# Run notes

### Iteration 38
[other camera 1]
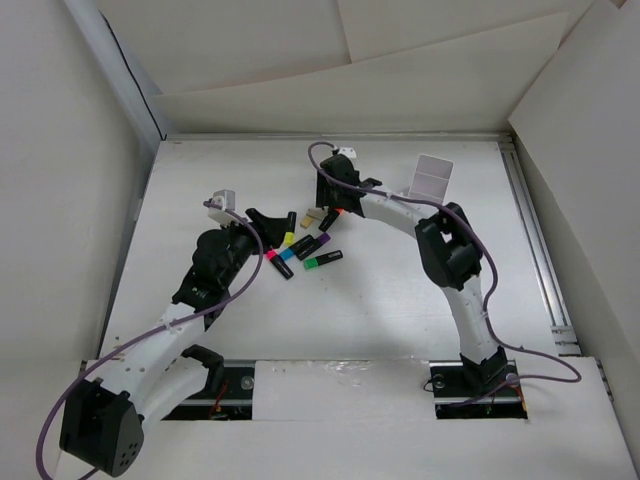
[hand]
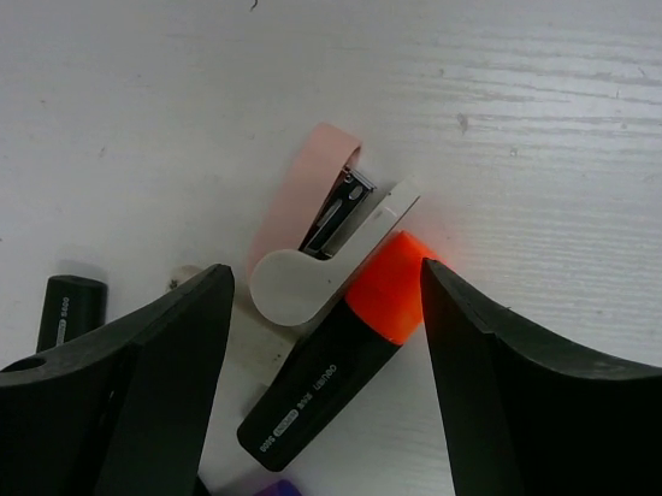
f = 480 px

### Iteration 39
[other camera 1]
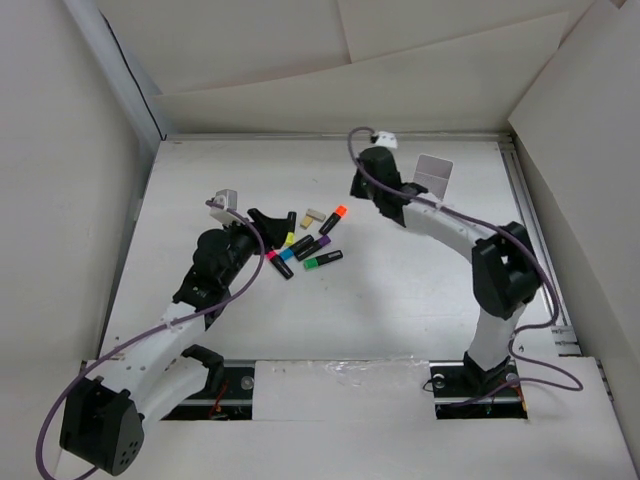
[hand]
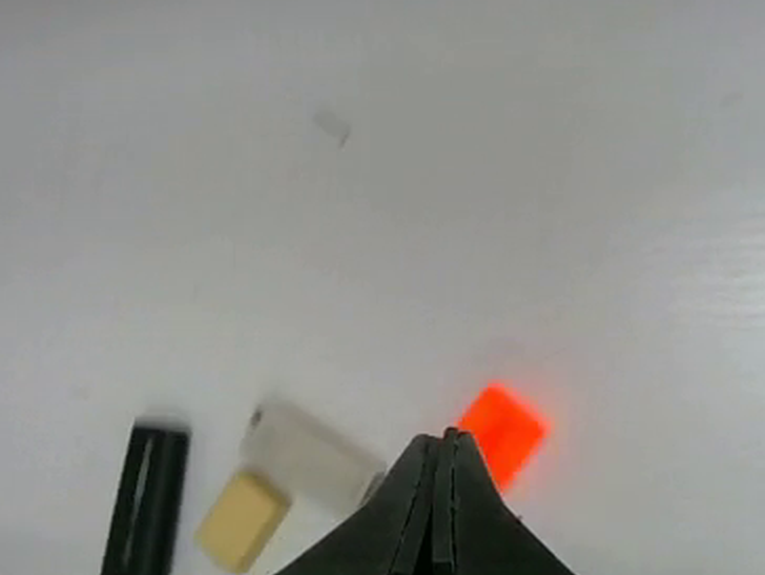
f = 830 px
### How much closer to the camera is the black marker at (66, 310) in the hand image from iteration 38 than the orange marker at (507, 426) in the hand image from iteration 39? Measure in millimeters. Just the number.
89

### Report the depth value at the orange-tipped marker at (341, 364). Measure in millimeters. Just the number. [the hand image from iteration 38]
168

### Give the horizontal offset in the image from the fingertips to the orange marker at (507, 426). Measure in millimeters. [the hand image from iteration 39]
16 right

